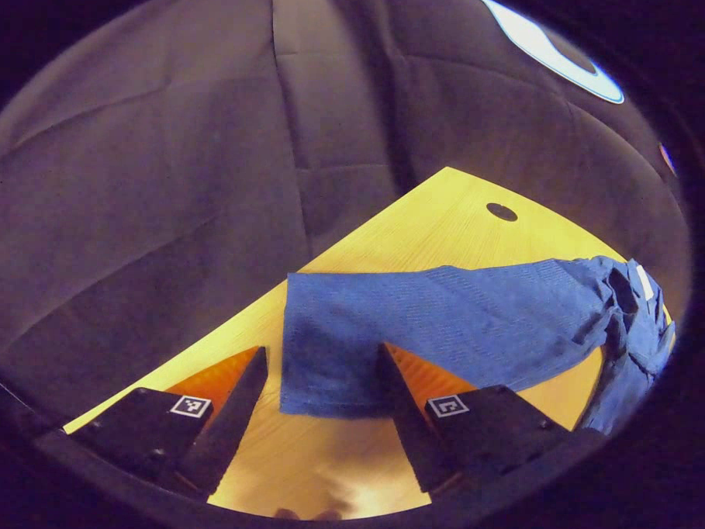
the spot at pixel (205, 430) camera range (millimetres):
53
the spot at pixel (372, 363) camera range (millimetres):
155
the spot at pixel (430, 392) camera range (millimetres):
90
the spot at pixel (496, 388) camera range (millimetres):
79
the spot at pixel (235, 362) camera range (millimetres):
116
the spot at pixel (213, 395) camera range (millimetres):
78
